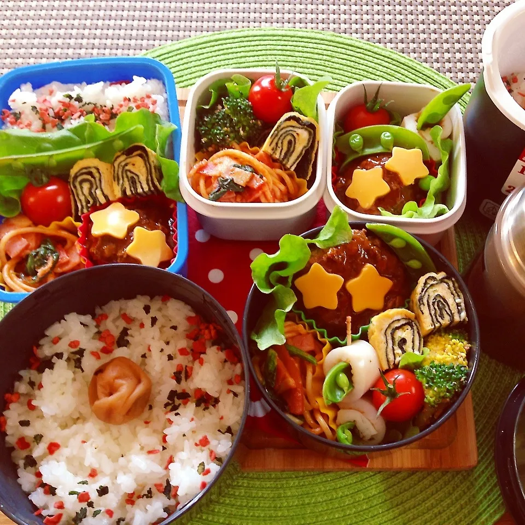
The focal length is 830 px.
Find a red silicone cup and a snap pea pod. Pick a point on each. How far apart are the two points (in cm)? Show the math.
Red silicone cup: at (124, 202), depth ≈ 49.2 cm
Snap pea pod: at (379, 141), depth ≈ 49.9 cm
Gap across the image ≈ 15.5 cm
Depth gap = 49.9 − 49.2 = 0.7 cm
Total distance = √(gap across the image² + depth gap²) = √(15.5² + 0.7²) = 15.5 cm
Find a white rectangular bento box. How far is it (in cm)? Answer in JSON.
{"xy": [246, 211], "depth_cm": 46.9}
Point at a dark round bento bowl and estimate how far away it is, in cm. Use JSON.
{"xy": [336, 446], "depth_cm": 41.6}
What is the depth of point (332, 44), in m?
0.595
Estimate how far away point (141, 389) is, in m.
0.442
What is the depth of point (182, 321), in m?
0.464
